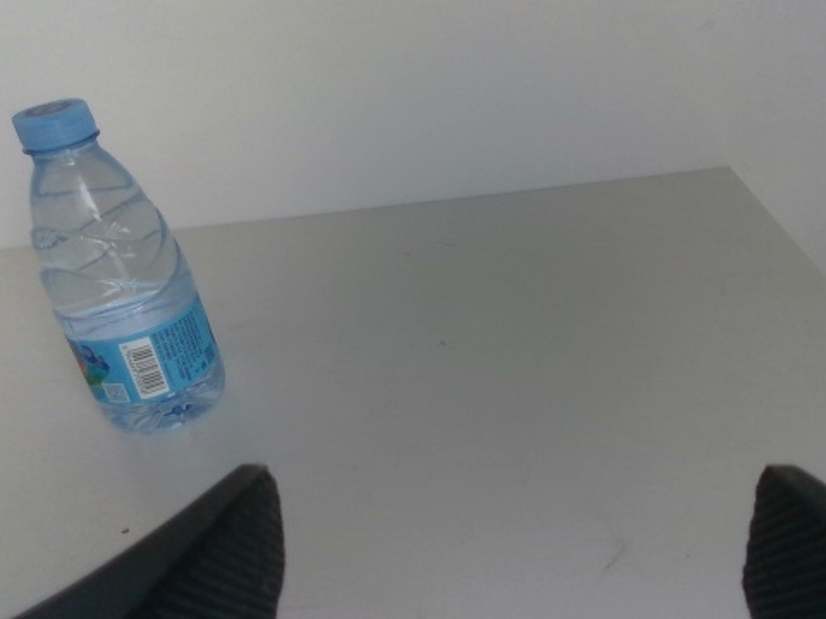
Distance from the fingertips to the blue cap: twelve inches.
Measured from the fingertips, the bottle is twelve inches away.
